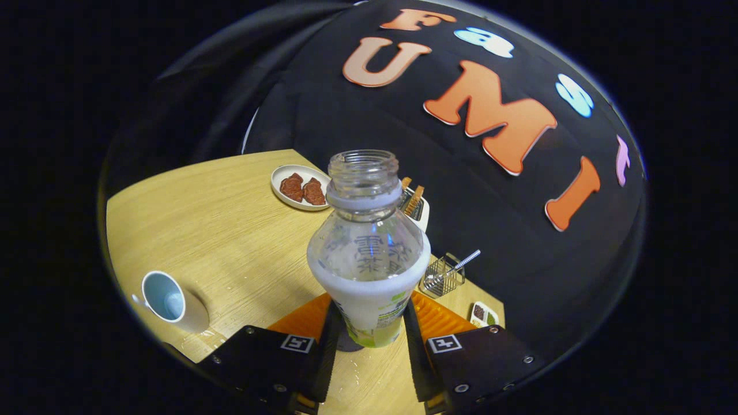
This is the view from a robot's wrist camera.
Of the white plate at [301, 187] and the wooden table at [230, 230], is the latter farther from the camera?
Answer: No.
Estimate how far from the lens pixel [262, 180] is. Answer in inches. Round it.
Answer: About 18 in.
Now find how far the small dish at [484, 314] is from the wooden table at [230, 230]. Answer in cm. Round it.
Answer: 69 cm or so.
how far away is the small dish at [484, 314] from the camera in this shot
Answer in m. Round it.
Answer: Approximately 0.41 m.
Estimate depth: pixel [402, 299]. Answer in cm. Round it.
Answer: 9 cm.
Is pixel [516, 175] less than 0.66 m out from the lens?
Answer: Yes.
